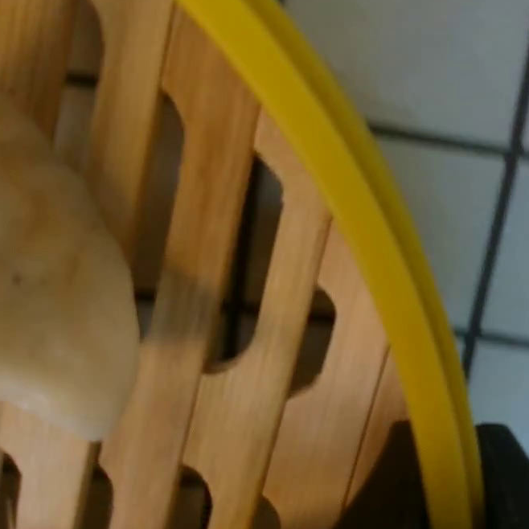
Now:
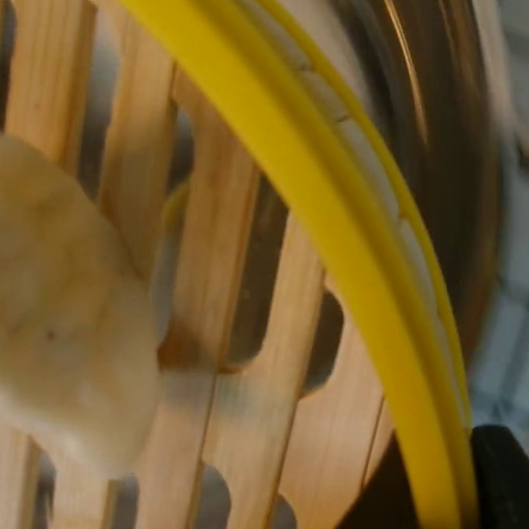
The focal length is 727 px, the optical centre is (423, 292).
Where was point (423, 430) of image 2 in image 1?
moved
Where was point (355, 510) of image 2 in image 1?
on the gripper
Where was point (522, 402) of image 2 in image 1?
out of view
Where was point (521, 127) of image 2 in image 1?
out of view
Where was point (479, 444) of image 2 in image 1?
on the gripper
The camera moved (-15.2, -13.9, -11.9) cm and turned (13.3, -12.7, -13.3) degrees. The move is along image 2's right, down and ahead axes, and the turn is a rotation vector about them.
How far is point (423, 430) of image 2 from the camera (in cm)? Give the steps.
Match in image 1: it moved, so can't triangulate
Estimated depth: about 7.5 cm
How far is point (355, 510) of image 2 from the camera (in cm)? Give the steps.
Match in image 1: it moves with the camera, so can't triangulate
Estimated depth: about 9.0 cm
